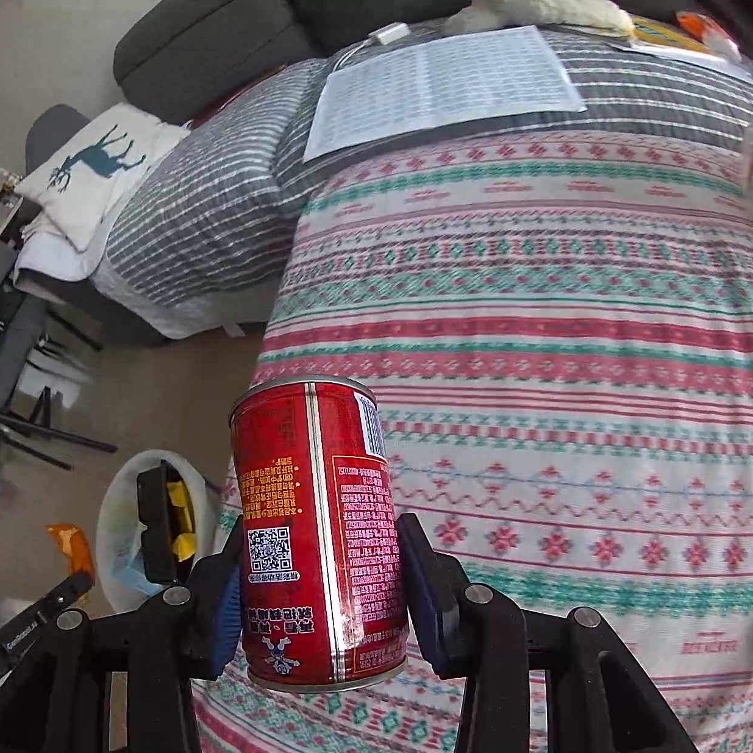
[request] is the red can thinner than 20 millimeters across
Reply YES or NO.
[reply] NO
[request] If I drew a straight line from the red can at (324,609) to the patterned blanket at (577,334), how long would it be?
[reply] 201 millimeters
